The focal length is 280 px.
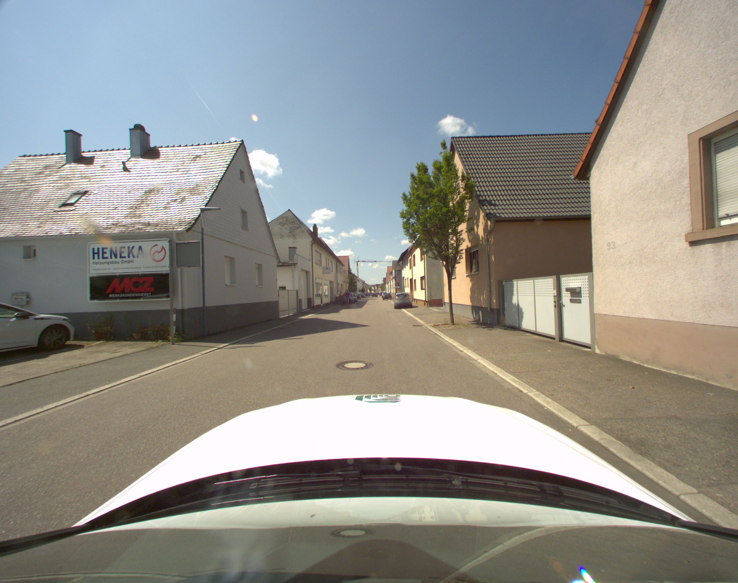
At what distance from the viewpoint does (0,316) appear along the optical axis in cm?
723

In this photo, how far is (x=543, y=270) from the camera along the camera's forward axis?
10.8 metres

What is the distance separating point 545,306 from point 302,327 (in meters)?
9.72

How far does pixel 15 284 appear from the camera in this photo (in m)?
10.4

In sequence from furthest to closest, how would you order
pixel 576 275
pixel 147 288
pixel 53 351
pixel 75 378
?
pixel 147 288 > pixel 53 351 > pixel 576 275 > pixel 75 378

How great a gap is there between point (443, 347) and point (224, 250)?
1034cm

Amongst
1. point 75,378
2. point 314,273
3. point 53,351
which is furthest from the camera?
point 314,273

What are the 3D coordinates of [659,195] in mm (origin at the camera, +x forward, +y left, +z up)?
(4625, -4779, 1563)

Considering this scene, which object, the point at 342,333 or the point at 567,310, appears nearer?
the point at 567,310

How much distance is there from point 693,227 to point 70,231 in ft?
57.2

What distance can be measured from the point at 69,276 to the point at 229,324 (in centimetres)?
563

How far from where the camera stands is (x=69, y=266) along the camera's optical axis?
33.6ft

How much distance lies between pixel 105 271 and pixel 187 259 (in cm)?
365

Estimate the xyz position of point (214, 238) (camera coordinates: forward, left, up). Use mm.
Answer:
(11590, 6714, 2133)

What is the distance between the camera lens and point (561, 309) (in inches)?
289

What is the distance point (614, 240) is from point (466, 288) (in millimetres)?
8600

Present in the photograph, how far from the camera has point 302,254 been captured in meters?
27.9

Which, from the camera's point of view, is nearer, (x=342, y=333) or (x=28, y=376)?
(x=28, y=376)

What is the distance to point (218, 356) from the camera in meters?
7.20

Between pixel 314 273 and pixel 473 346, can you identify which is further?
pixel 314 273

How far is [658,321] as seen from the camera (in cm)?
471

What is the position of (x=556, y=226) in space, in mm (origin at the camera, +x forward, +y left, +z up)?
(10843, -7156, 2473)

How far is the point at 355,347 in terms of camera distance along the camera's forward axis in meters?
7.57
